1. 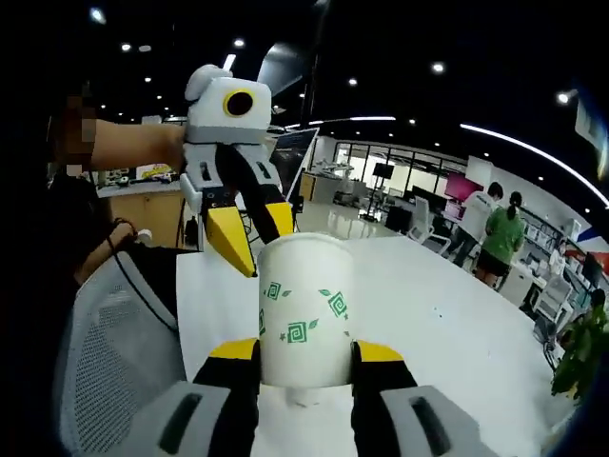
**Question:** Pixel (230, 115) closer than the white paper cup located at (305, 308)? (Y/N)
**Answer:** N.

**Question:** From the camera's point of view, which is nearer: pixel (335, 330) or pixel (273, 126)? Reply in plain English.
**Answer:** The closer one is pixel (335, 330).

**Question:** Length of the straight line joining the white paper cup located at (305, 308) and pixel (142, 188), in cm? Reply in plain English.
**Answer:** About 201.0 cm.

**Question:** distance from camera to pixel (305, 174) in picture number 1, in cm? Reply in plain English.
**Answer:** Depth: 510.8 cm.

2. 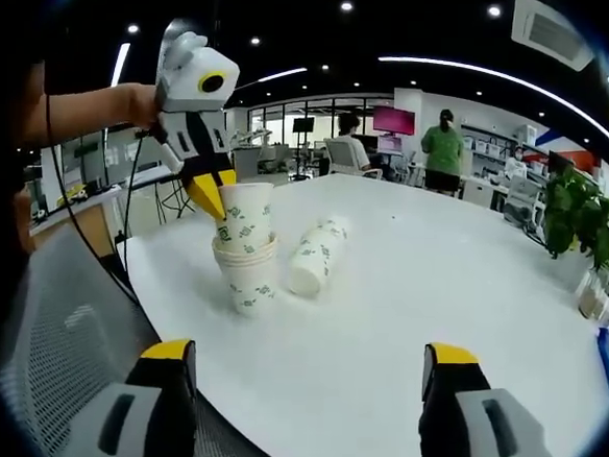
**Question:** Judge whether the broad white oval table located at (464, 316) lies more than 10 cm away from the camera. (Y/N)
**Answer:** Y.

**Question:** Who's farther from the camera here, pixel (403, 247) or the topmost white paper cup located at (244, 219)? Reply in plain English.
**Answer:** Pixel (403, 247) is further.

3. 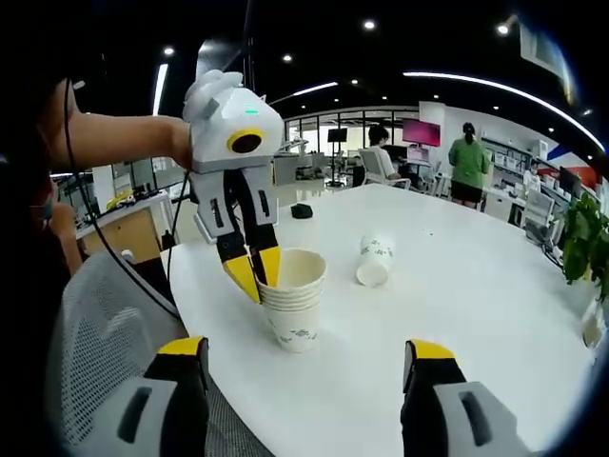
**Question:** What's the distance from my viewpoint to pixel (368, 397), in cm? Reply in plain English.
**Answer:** Its depth is about 16.1 cm.

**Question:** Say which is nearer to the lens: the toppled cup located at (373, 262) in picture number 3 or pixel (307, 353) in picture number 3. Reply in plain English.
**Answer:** Pixel (307, 353) in picture number 3.

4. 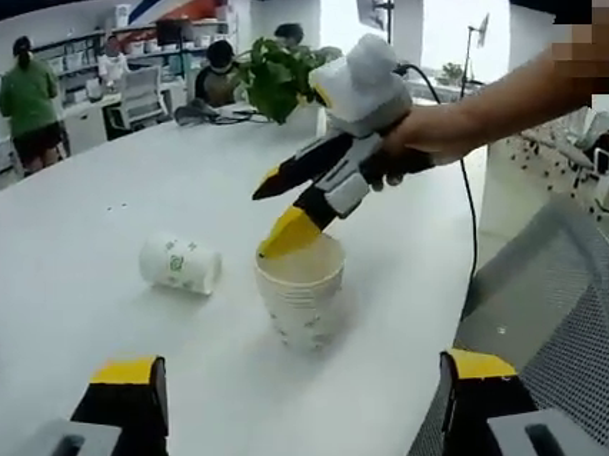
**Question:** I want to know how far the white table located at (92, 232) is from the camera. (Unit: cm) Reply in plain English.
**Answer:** It's about 45.2 cm away.

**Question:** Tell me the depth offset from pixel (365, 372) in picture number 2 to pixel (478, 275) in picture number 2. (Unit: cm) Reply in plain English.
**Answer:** 14.9 cm farther.

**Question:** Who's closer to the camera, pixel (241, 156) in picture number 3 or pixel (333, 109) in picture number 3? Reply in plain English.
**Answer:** Pixel (241, 156) in picture number 3.

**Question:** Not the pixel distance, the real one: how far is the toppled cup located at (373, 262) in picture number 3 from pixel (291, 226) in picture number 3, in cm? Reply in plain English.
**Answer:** ~32.0 cm

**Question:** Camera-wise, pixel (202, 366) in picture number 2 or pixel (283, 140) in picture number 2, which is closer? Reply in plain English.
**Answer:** That's pixel (202, 366) in picture number 2.

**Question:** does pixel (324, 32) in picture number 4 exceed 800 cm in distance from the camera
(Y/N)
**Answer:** N.

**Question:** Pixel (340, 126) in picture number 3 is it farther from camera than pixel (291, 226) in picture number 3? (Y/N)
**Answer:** Y.

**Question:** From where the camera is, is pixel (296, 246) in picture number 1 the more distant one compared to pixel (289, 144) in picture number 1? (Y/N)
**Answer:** N.

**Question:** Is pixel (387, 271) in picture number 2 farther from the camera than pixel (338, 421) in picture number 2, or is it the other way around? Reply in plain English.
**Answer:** Pixel (387, 271) in picture number 2 sits farther back.

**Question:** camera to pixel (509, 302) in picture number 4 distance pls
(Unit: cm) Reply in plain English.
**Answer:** It's 29.6 cm away.

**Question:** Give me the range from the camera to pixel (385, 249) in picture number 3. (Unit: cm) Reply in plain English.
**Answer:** It's 32.1 cm away.

